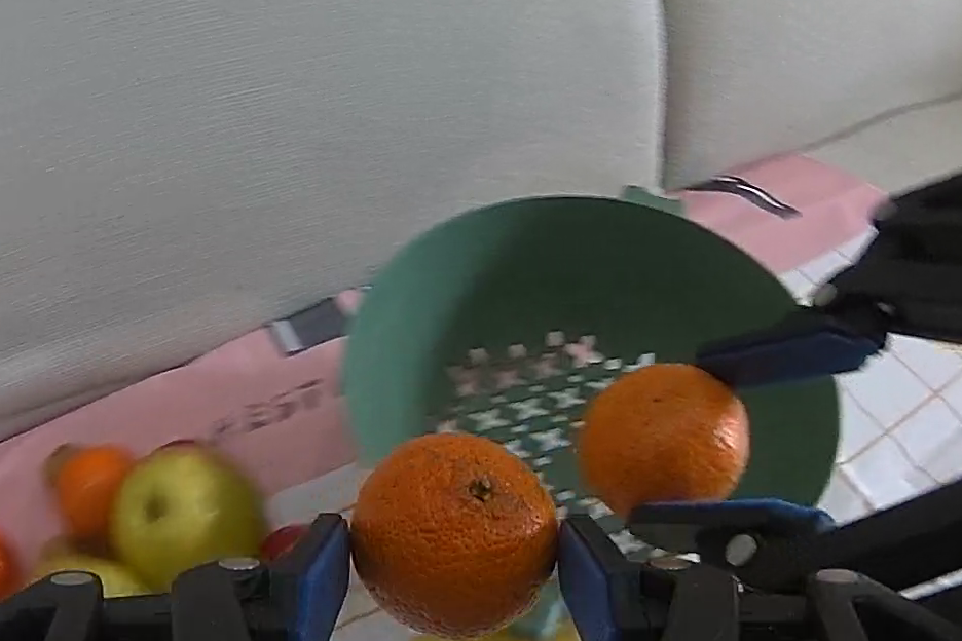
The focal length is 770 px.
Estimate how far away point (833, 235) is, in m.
0.463
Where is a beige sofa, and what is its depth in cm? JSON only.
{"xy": [148, 74], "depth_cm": 33.7}
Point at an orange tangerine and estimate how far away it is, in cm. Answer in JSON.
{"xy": [454, 547], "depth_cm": 12.5}
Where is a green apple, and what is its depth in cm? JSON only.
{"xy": [179, 511], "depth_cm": 25.8}
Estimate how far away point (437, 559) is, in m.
0.125
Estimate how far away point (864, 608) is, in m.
0.085
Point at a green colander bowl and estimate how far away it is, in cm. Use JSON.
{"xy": [457, 291], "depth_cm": 35.0}
